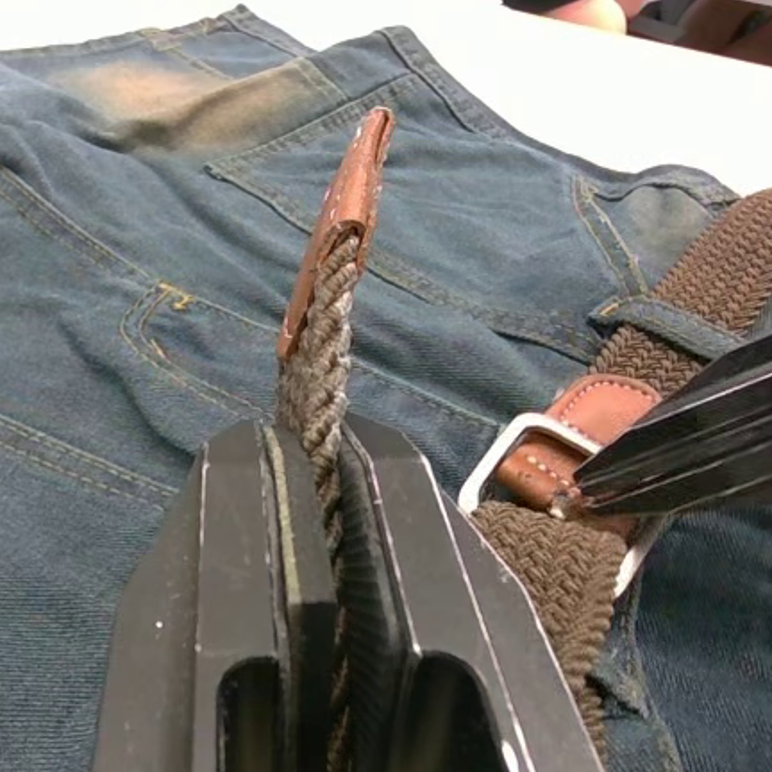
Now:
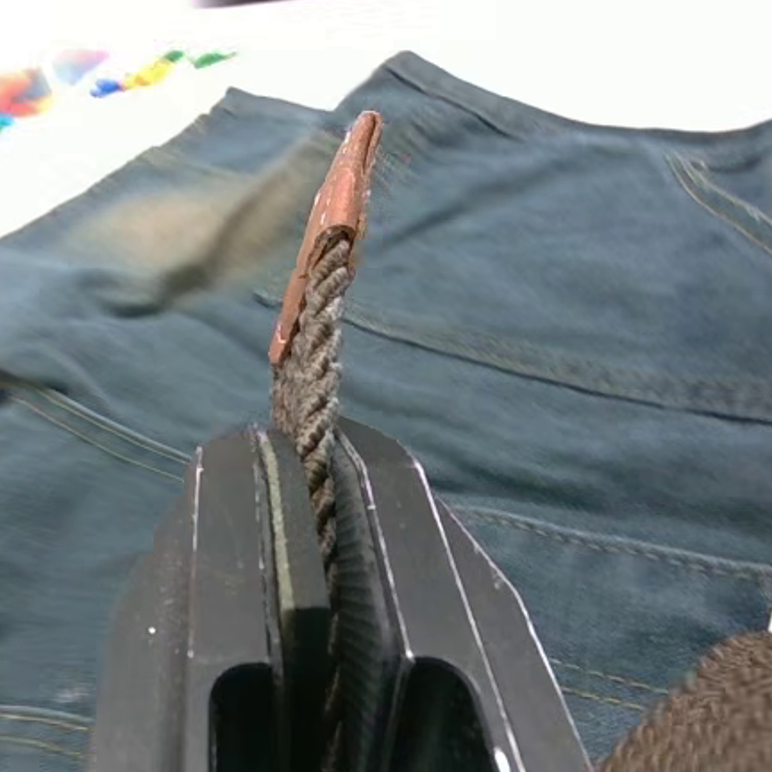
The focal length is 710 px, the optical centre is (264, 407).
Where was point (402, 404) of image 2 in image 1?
[286, 266]
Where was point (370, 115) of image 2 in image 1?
moved
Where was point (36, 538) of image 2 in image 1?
out of view
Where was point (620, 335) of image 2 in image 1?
[471, 273]
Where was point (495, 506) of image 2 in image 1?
hidden
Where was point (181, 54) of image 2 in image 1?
out of view
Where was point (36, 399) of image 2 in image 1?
out of view
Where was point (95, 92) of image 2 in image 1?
out of view
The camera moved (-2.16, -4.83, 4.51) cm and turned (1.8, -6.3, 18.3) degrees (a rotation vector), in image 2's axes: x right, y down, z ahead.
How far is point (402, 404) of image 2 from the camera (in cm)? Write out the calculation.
In image 1: (286, 266)
Lens distortion: small
With the camera's turn undone = (286, 266) rotated by (-1.8, 6.3, -18.3) degrees = (321, 276)
Disparity in y = 276 - 404 = -128 px
Pixels from centre = 276 - 407 = -131 px
Depth = (focal length · move down - pixels from centre · move ahead) / disparity = (710 · (-4.83) - (-131) · 4.51) / (-128) = (-3429.3 - (-590.81)) / (-128) = -2838.49 / (-128) = 22.2 cm
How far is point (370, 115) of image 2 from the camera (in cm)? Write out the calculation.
In image 1: it moved, so can't triangulate
Depth by eye ≈ 10.0 cm
